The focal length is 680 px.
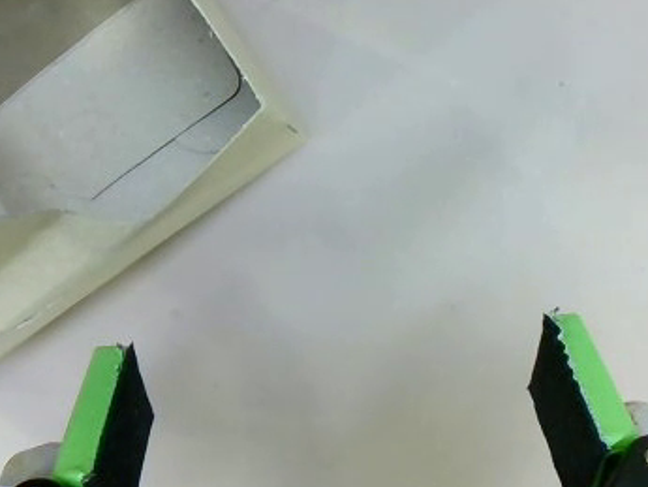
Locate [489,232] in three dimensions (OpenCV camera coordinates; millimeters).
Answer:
(58, -3, 234)

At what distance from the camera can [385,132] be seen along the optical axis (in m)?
0.24

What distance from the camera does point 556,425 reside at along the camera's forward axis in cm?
12.2

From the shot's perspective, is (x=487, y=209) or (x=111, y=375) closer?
(x=111, y=375)

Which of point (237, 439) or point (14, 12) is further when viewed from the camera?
point (237, 439)

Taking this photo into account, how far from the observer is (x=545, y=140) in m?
0.23

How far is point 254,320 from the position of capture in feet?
0.80

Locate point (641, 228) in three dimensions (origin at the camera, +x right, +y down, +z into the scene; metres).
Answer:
(0.114, -0.004, 0.227)

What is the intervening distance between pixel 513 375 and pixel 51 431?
0.592ft

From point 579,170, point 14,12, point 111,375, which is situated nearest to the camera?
point 111,375

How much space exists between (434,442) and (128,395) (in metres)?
0.14

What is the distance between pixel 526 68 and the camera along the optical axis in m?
0.23

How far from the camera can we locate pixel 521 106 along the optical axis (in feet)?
0.76

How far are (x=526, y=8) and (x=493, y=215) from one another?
0.08 m

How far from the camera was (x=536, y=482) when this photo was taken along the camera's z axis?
0.767 ft

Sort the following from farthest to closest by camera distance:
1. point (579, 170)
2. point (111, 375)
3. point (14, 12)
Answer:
1. point (579, 170)
2. point (14, 12)
3. point (111, 375)

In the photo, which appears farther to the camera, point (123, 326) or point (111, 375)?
point (123, 326)

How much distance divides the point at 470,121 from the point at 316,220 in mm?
65

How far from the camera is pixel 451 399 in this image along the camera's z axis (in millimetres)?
237

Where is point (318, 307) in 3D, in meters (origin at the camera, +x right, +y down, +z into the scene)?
(-0.002, 0.023, 0.242)

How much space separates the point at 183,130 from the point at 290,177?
0.04 metres

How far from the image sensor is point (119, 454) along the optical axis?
112mm

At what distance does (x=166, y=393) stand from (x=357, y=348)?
7.4 cm
